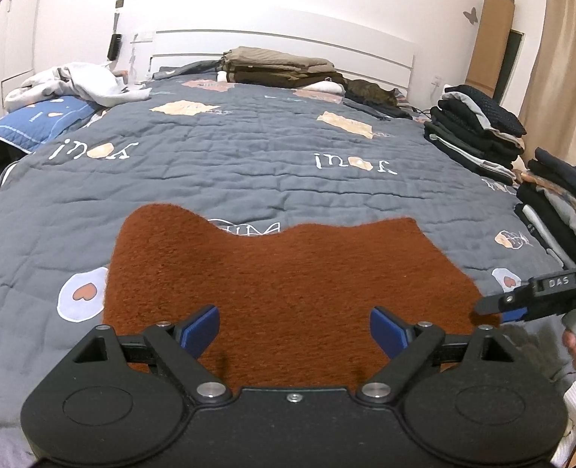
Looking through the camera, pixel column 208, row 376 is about 65 mm away.
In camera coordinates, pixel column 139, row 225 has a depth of 212 mm.
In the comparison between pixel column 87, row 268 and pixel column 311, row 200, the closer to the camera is pixel column 87, row 268.
